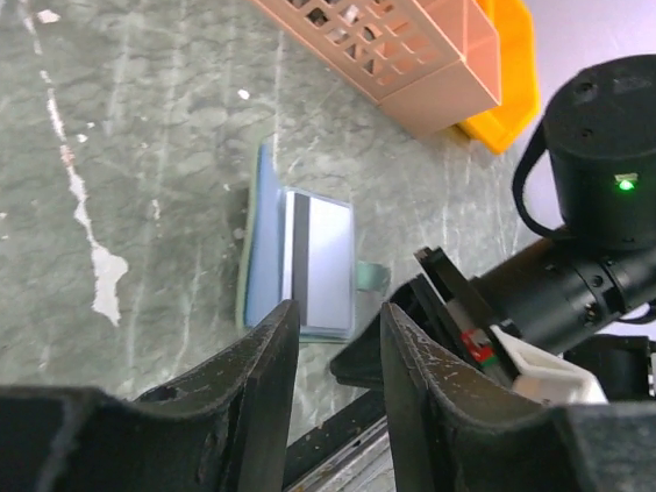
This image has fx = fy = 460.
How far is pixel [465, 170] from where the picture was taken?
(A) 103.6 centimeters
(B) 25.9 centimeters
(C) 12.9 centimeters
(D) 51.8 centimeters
D
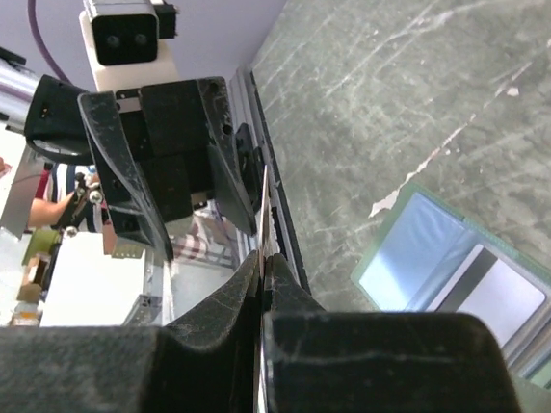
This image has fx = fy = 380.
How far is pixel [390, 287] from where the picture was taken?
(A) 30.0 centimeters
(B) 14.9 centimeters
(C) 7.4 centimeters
A
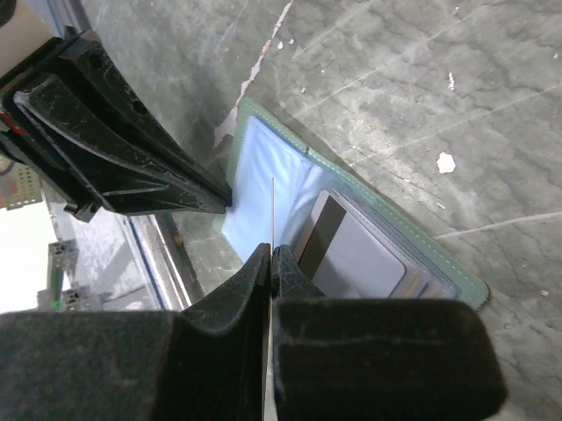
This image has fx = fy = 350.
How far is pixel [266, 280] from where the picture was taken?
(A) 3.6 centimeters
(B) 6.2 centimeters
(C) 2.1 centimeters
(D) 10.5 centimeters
D
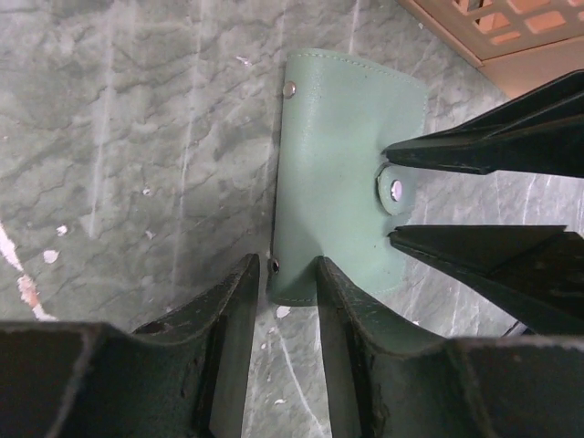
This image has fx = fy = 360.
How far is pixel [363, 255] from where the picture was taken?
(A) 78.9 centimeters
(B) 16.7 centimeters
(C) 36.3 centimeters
B
